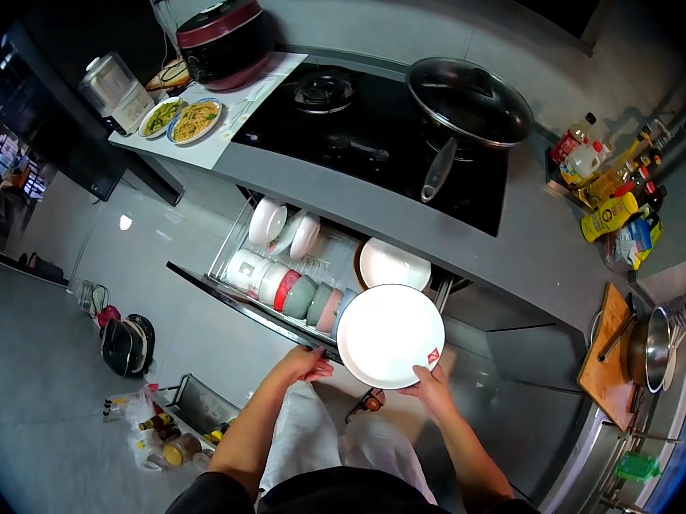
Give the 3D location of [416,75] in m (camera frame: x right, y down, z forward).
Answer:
(0.175, -0.432, 0.500)

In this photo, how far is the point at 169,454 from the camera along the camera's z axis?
631 mm

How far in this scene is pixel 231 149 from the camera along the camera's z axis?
2.145ft

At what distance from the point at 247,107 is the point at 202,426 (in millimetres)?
1504

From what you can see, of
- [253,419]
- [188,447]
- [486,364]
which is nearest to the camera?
[253,419]

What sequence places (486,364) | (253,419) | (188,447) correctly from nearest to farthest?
(253,419) → (188,447) → (486,364)

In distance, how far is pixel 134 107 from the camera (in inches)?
26.28

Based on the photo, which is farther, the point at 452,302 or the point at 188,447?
the point at 452,302

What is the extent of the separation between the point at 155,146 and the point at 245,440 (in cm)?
94.9

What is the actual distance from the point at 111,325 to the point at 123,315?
179mm

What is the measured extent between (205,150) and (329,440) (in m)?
0.839

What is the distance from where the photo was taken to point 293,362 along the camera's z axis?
46.4cm

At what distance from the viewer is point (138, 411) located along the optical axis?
68.7cm

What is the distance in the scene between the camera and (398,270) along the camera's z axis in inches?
30.42

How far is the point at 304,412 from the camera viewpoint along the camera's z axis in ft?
2.104

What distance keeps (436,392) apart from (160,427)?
1101mm

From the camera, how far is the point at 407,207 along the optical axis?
1.898ft

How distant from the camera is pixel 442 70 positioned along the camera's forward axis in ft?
1.657

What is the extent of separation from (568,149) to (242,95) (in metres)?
1.043

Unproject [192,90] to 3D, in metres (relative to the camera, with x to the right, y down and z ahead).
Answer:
(-0.599, -0.678, 0.778)

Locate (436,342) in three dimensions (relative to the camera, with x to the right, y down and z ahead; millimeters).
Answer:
(179, 161, 466)

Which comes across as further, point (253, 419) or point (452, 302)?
point (452, 302)
